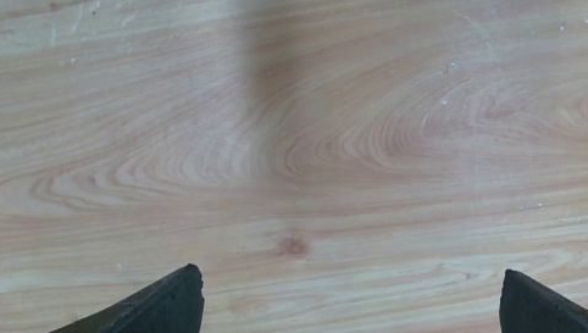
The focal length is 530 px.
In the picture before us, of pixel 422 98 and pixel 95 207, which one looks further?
pixel 95 207

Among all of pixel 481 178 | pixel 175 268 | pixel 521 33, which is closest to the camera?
pixel 521 33

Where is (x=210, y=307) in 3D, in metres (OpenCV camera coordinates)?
(-0.047, 0.081, 0.300)

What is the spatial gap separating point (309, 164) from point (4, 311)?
191 millimetres

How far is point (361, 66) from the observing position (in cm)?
25.6

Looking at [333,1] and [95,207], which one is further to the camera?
[95,207]

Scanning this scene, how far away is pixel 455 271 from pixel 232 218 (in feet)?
0.418

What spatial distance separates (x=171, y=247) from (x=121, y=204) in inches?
1.32

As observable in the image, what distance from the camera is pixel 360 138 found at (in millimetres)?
266

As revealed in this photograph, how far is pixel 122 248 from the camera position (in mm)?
291

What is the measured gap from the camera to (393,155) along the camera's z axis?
0.268 metres

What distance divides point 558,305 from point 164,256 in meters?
0.226

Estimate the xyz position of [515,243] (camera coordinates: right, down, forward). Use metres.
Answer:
(0.124, 0.043, 0.281)

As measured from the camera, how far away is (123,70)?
26.1cm

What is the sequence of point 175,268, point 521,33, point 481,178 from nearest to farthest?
point 521,33, point 481,178, point 175,268

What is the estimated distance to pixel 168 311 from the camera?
4.80 inches

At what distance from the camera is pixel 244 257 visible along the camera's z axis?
0.290 meters

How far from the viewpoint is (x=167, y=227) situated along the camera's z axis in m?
0.286

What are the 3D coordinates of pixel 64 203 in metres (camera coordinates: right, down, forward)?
(-0.117, 0.020, 0.284)

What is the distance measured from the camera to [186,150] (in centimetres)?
27.2

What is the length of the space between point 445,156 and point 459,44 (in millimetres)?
56

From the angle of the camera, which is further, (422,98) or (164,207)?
(164,207)

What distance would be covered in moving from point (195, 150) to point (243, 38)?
60 mm
